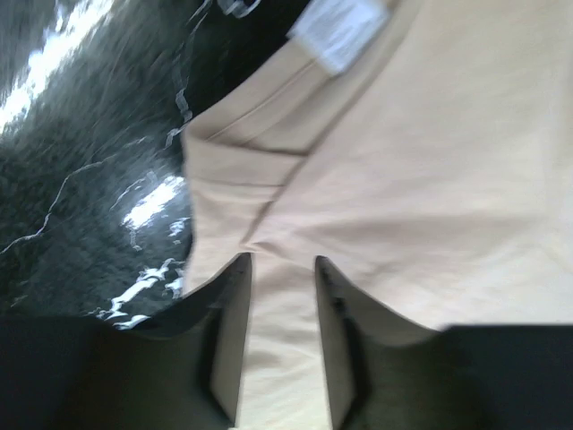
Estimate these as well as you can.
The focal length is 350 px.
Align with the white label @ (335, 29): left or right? right
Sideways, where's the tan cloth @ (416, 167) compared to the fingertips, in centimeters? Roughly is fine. 8 right
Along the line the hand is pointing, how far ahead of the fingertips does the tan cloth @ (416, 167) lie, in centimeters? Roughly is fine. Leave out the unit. 7
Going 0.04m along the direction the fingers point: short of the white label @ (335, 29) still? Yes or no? Yes
